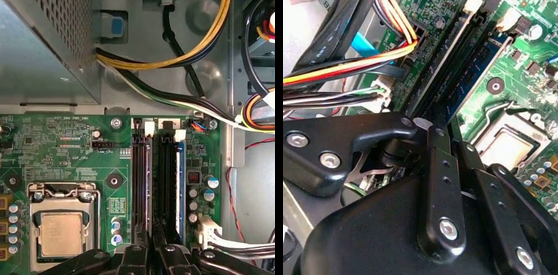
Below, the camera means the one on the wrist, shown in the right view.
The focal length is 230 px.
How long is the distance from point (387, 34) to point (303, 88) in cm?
6.4

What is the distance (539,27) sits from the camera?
0.13 metres

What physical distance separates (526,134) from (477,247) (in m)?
0.12

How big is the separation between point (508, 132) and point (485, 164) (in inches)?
1.26

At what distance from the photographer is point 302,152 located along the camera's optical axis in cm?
7.2

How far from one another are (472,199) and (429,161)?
0.02m

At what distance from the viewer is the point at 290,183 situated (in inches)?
2.82

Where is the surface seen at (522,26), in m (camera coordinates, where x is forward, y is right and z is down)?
(0.118, 0.054, -0.059)

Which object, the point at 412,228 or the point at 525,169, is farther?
the point at 525,169

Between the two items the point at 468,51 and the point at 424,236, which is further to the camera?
the point at 468,51

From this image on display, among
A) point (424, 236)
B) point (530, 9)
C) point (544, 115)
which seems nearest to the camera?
point (424, 236)

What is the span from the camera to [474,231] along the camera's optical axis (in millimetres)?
78

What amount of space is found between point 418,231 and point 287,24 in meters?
0.16

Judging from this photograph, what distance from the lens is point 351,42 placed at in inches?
4.01

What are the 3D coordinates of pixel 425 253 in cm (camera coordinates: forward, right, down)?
(6.3, 0.2, 3.2)

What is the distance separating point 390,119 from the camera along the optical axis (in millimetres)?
114

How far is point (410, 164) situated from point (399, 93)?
64 millimetres

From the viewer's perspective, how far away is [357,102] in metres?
0.12

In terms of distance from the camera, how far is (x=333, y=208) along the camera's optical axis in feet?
0.23

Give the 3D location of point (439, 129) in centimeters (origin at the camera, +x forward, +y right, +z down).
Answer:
(13.3, 1.1, -0.5)

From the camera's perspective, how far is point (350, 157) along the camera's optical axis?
0.263ft

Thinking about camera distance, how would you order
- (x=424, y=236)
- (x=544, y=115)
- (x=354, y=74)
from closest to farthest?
1. (x=424, y=236)
2. (x=354, y=74)
3. (x=544, y=115)

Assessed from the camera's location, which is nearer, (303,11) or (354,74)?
(354,74)
